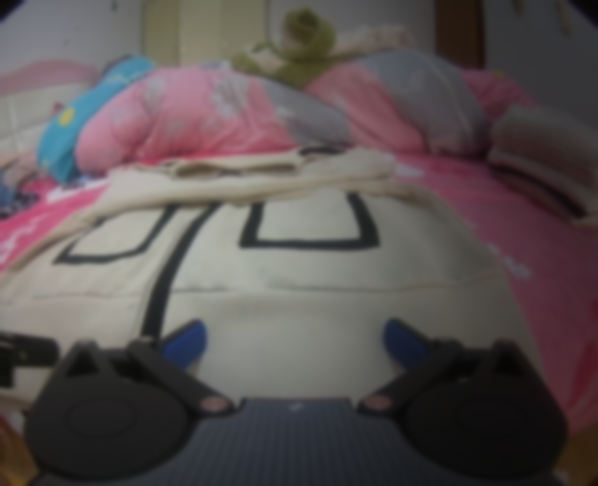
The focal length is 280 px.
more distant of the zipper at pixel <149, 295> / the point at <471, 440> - the zipper at pixel <149, 295>
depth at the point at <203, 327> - 0.13 m
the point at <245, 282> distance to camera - 0.18 m
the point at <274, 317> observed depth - 0.15 m
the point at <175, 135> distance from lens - 0.52 m
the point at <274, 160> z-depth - 0.42 m
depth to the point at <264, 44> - 0.55 m
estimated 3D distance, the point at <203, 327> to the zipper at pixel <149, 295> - 0.06 m
